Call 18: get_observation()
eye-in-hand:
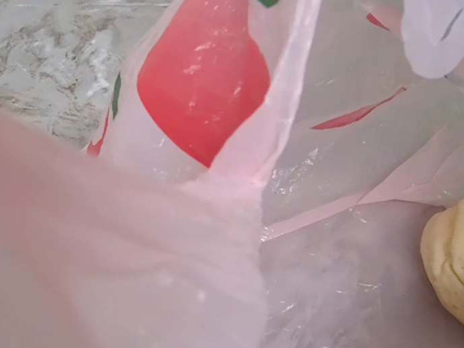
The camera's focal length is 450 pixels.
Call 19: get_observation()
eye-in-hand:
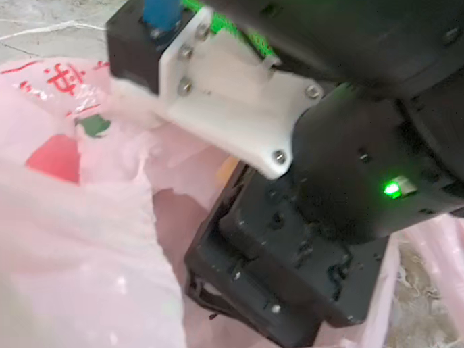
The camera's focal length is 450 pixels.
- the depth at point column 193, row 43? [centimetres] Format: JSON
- {"result_cm": 15.0}
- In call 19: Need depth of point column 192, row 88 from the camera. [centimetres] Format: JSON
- {"result_cm": 15.6}
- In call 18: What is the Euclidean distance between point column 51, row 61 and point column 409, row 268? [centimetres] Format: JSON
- {"result_cm": 36.8}
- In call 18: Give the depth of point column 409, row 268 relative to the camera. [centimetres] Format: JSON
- {"result_cm": 32.8}
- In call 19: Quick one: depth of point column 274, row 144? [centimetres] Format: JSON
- {"result_cm": 15.0}
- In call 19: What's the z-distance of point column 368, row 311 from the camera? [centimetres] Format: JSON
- {"result_cm": 16.6}
